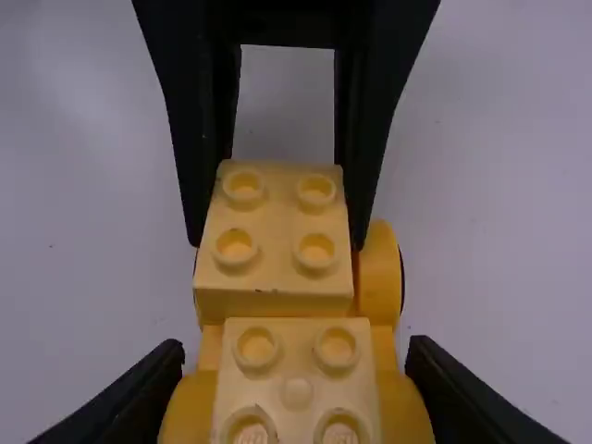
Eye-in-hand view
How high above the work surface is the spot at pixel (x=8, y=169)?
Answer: It's 0 millimeters up.
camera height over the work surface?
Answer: It's 116 millimeters up.
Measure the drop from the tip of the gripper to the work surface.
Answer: The tips are 20 millimeters up.
